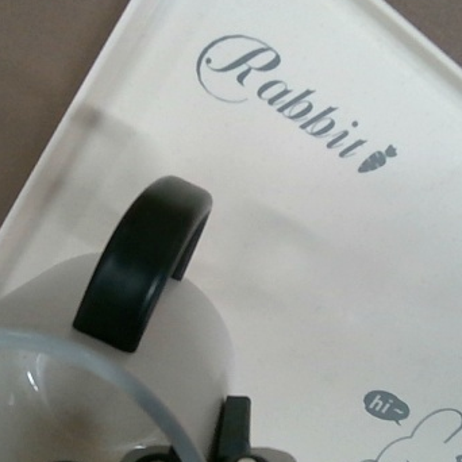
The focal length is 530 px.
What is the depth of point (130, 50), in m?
0.192
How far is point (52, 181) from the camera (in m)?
0.208
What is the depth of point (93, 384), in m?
0.197
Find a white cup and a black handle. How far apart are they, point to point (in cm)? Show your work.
White cup: pixel (4, 419), depth ≈ 17.7 cm
Black handle: pixel (145, 262), depth ≈ 11.3 cm
Gap in the image plane ≈ 8.2 cm
Depth gap = 17.7 − 11.3 = 6.4 cm
Total distance = √(gap in the image plane² + depth gap²) = √(8.2² + 6.4²) = 10.4 cm
